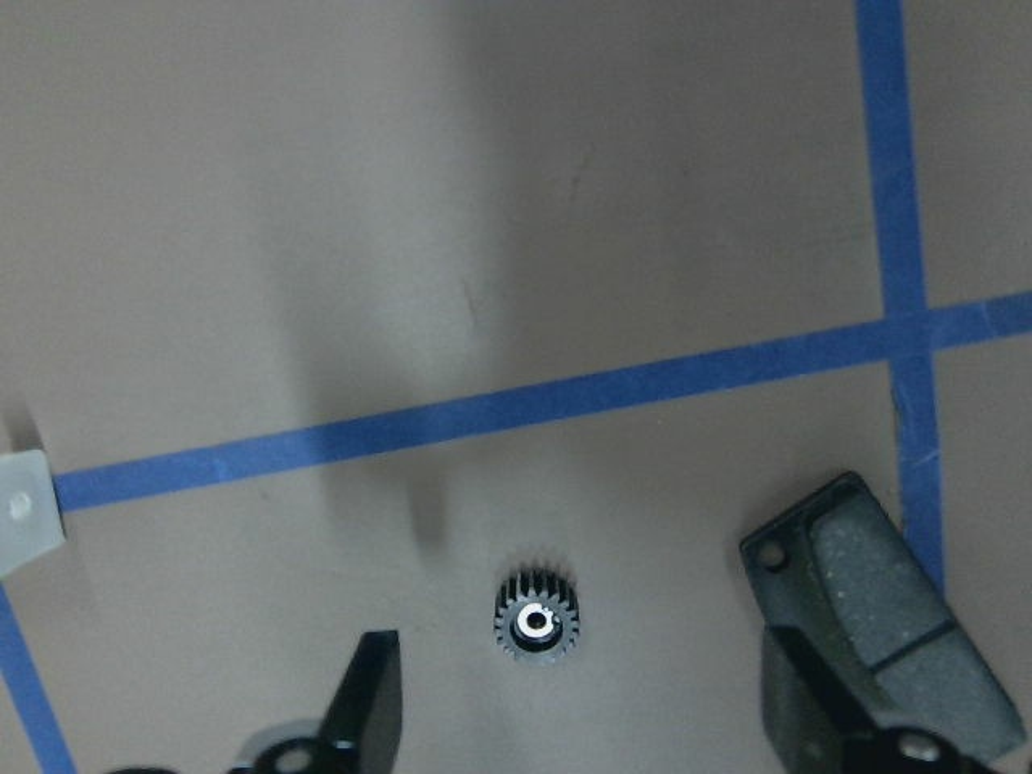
**Question:** Quick check: width of the gear?
**Answer:** 2.0 cm

